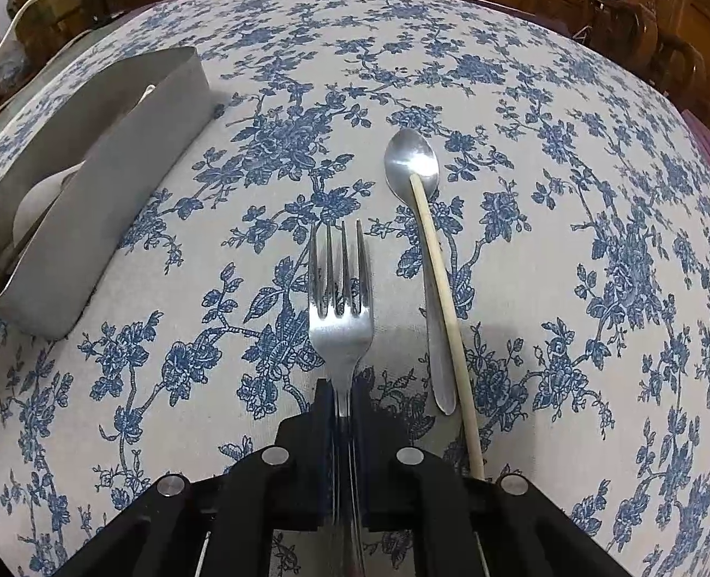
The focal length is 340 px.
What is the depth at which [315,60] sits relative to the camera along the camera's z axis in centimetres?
24.2

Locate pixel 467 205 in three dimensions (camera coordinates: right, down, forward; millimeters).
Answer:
(60, -45, 169)

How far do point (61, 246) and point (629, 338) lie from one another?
299 mm

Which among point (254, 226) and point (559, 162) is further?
point (559, 162)

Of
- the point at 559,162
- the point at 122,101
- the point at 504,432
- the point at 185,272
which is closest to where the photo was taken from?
the point at 504,432

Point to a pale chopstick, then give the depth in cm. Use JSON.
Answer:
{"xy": [444, 310], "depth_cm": 13.8}

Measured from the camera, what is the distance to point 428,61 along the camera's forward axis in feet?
0.797

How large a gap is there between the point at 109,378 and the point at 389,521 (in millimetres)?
144

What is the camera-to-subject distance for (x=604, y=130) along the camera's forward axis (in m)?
0.218

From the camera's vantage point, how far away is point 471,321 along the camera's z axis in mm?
141

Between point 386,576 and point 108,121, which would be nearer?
point 386,576

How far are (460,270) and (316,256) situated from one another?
67 millimetres

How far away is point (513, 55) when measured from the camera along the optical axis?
0.878 ft

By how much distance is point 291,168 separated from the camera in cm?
18.0

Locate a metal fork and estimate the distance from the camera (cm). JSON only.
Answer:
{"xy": [340, 310], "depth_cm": 13.8}

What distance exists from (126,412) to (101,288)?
7.3 centimetres

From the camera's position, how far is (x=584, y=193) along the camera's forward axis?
17.9 cm

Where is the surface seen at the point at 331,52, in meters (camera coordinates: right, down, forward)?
(-0.018, -0.215, 0.250)

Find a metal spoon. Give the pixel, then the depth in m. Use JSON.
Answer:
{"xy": [411, 163], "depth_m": 0.164}

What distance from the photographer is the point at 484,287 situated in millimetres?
148
